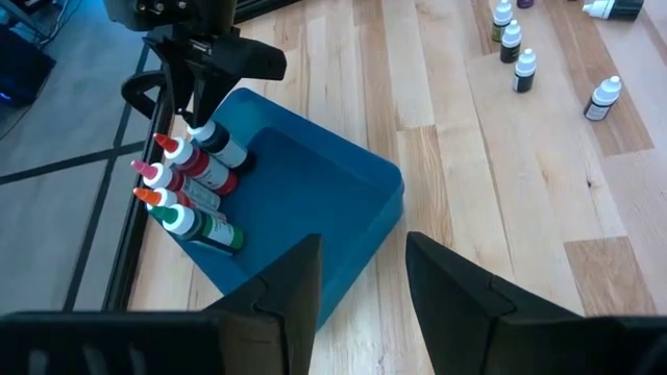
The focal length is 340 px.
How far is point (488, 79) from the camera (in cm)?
37.5
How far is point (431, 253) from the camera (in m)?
0.09
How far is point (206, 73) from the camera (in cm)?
31.2
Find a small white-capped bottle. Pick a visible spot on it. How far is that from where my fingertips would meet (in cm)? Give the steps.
Where the fingertips would meet: at (366, 249), depth: about 11.0 cm
Small white-capped bottle: at (606, 95), depth: about 28.9 cm
Ahead = object depth - fingertip depth = 28.9 - 11.0 = 17.9 cm
Right of the fingertips: about 22.4 cm
Down from the fingertips: about -10.1 cm
Total distance = sqrt(ahead^2 + right^2 + down^2) = sqrt(17.9^2 + 22.4^2 + (-10.1)^2) = 30.4 cm
